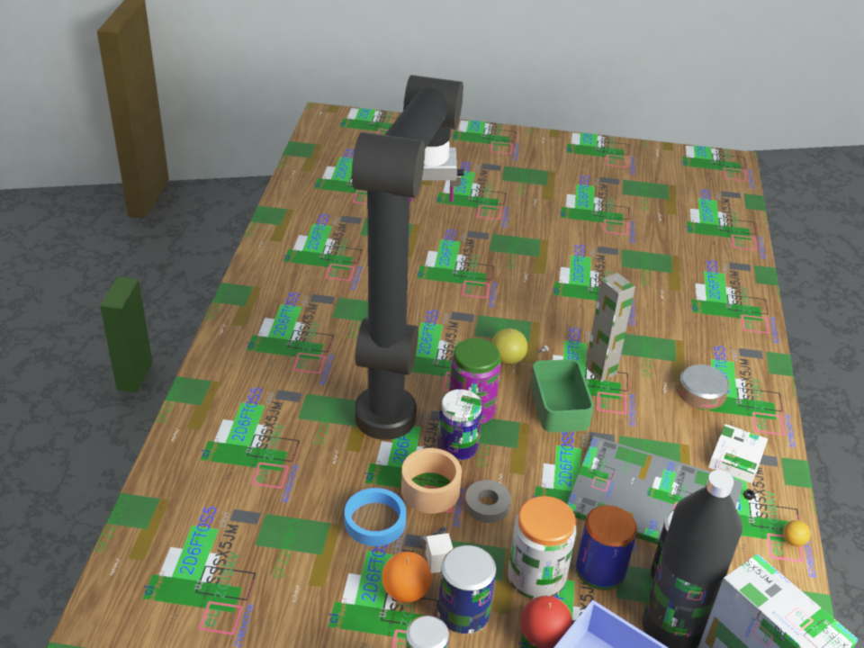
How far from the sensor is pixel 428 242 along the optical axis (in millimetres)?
2202

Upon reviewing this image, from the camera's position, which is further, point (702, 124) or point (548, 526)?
point (702, 124)

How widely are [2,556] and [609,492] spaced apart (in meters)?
1.585

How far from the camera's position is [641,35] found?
12.281 feet

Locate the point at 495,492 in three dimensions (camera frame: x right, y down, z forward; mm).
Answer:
(99, 263, 1677)

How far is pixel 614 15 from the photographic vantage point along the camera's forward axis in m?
3.677

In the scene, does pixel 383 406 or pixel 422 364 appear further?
pixel 422 364

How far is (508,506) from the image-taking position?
5.432 feet

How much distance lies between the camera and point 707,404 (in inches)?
72.91

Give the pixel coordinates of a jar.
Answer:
[460, 424]

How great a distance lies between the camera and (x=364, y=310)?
2.027 m

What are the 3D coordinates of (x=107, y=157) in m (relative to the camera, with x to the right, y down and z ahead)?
(-1.117, -0.575, 3.706)

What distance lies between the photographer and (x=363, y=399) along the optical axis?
1797 mm

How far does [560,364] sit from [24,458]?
1597mm

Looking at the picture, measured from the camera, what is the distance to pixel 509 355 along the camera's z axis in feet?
6.216

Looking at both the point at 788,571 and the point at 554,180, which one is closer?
the point at 788,571

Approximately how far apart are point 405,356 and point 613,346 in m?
0.407

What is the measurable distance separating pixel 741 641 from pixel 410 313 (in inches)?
35.05
